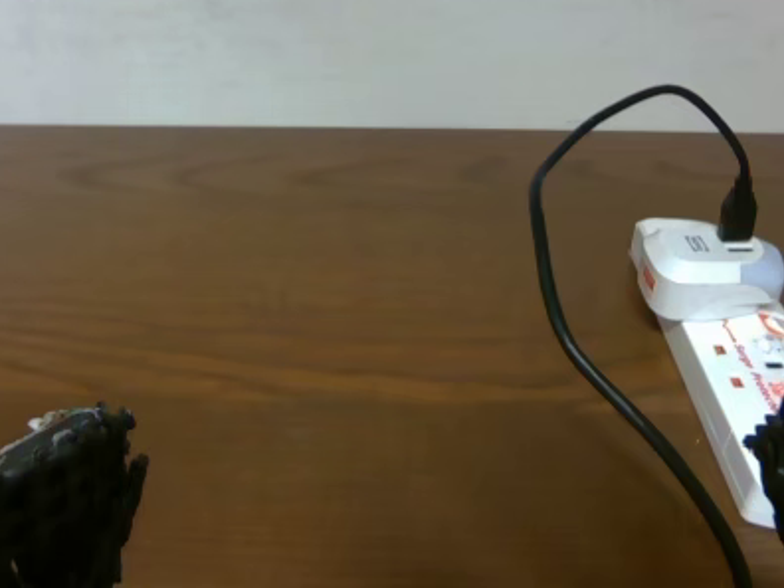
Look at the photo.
distance, fingertips to the white adapter near (709, 282):
27.3 cm.
